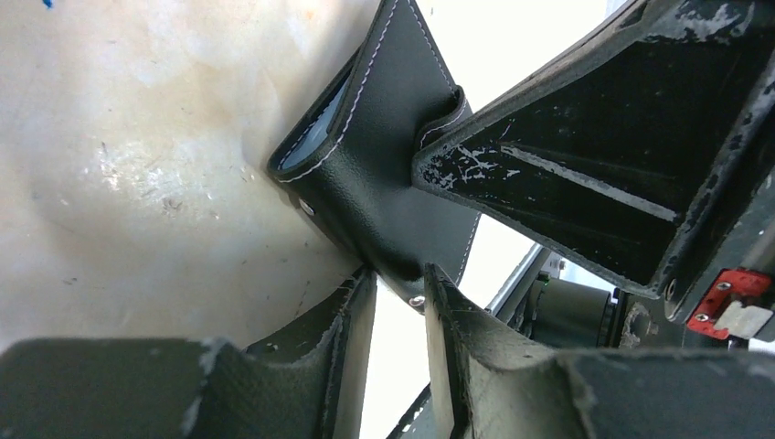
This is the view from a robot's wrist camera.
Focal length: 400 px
The card holder at x=391, y=102 lies ahead of the gripper tips, along the gripper axis, by 2.4 cm.
